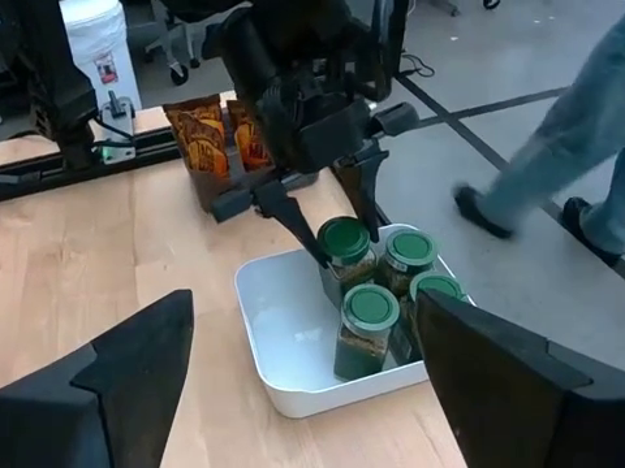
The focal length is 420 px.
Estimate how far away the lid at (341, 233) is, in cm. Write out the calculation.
Actual span ~ 4.6 cm
Edge pixels: (331, 218), (359, 261)
Apparent span = sqrt((359 - 331)**2 + (261 - 218)**2) = 51 px
Depth = focal length * actual span / apparent span = 420 * 4.6 / 51 = 37.9 cm
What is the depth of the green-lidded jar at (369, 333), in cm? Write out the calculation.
Actual span ~ 4.0 cm
Edge pixels: (339, 329), (388, 336)
Apparent span = sqrt((388 - 339)**2 + (336 - 329)**2) = 49 px
Depth = focal length * actual span / apparent span = 420 * 4.0 / 49 = 34.3 cm
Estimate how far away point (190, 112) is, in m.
0.56
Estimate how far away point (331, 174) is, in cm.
62.7
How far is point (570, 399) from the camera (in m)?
0.06
